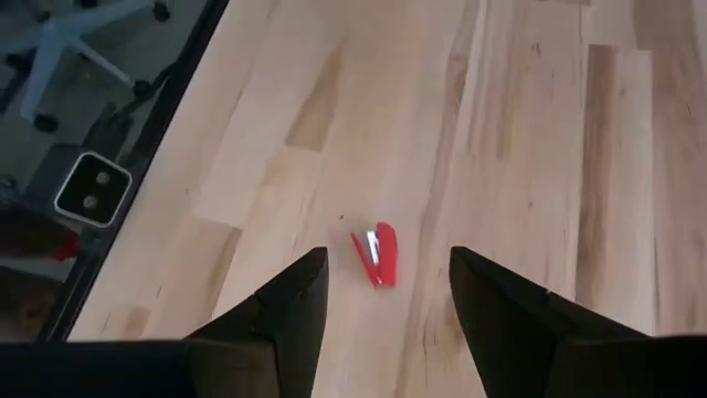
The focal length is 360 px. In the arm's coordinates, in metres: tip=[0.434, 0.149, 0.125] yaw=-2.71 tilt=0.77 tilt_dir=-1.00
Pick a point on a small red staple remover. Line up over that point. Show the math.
Small red staple remover: at (381, 261)
Spot straight below the gripper: (402, 307)
Error right in the image ≈ -0.012 m
Error up in the image ≈ 0.026 m
Image right, in the arm's axes = (cos(yaw), sin(yaw)) = (cos(-2.71), sin(-2.71)) = (-0.908, -0.418)
Image up, in the arm's axes = (-sin(yaw), cos(yaw)) = (0.418, -0.908)
Move = error right · image right + error up · image up = -0.012 · (-0.908, -0.418) + 0.026 · (0.418, -0.908) = (0.022, -0.019) m
New position = tip + move = (0.434, 0.149) + (0.022, -0.019) = (0.456, 0.130) m
Distance to move = √(0.022² + (-0.019)²) = 0.029 m
Already lined up (within 0.02 m)? 0.029 ≥ 0.02, so no
